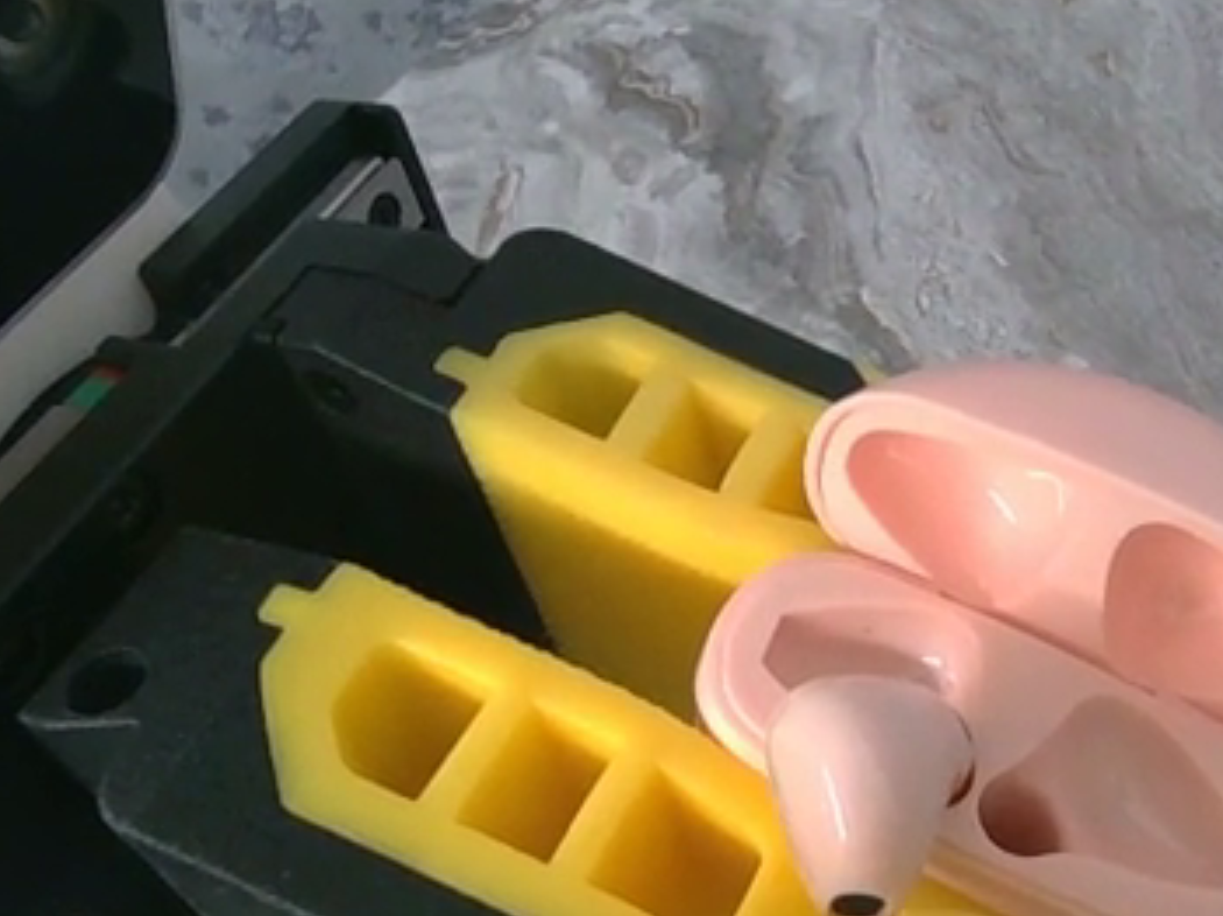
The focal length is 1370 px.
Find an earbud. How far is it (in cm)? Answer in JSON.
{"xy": [864, 795], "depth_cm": 8.7}
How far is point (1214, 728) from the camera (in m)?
0.107
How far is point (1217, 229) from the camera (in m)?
0.448
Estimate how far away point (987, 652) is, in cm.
10.8
